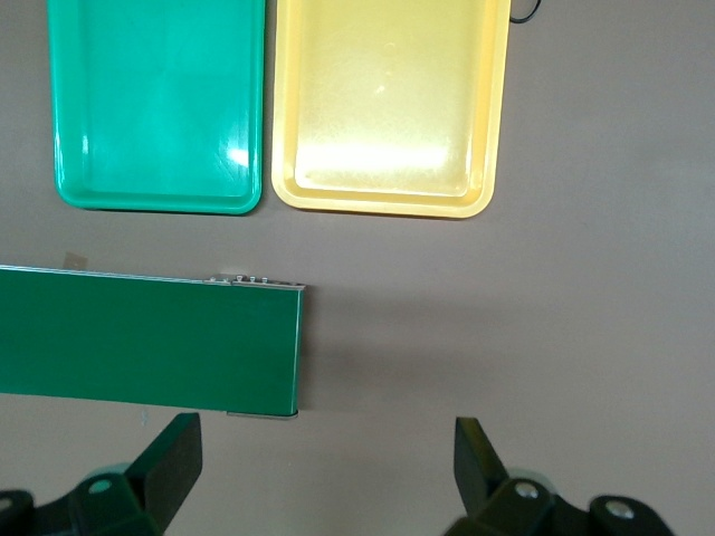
fingertip line-up move for the yellow tray at (388, 105) - right 1.9 inches, then up 8.5 inches
remaining gripper advance to the yellow tray at (388, 105) - 15.3 inches
